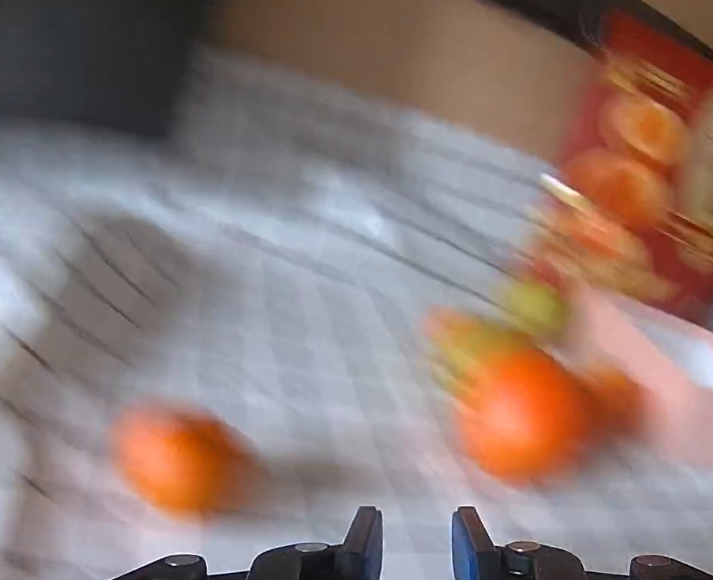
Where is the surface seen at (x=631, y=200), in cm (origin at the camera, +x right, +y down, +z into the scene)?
(28.2, -10.1, 56.5)

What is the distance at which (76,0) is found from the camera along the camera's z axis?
36.7 centimetres

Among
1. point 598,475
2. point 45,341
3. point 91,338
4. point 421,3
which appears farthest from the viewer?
point 421,3

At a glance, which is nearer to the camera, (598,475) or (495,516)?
(495,516)

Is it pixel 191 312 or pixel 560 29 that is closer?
pixel 191 312

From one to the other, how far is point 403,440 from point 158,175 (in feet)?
1.083

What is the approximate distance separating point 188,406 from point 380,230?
0.975ft

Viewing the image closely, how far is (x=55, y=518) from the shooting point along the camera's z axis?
0.197 meters

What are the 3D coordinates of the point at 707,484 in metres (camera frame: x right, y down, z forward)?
(0.282, 0.150, 0.395)

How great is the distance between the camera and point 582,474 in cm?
35.5

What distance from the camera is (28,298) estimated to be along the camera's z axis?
11.06 inches

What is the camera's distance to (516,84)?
0.599 m

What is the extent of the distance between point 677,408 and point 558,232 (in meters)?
0.251

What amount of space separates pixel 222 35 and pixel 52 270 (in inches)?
12.80

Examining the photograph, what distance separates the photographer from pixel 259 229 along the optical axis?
50.2 centimetres

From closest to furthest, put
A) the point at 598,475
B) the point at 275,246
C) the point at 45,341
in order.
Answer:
the point at 45,341
the point at 598,475
the point at 275,246

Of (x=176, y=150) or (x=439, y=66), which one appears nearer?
(x=176, y=150)

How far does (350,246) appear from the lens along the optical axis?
536 mm

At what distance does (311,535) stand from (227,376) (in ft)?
0.417

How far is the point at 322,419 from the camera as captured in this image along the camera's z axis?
0.327 meters

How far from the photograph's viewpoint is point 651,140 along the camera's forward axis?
1.799ft

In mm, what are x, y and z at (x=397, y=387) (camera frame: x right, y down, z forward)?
(27, 65, 390)

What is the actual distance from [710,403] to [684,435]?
34 millimetres
